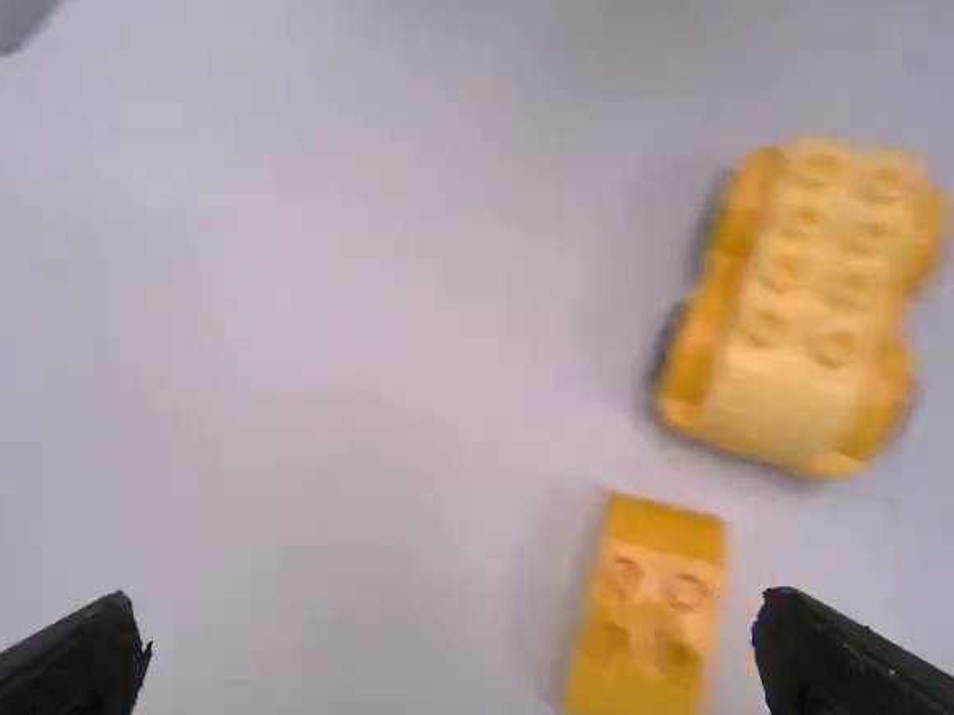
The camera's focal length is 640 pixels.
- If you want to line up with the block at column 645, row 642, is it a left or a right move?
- right
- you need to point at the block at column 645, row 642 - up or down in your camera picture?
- down
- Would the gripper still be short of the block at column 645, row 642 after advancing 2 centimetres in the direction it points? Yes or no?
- yes
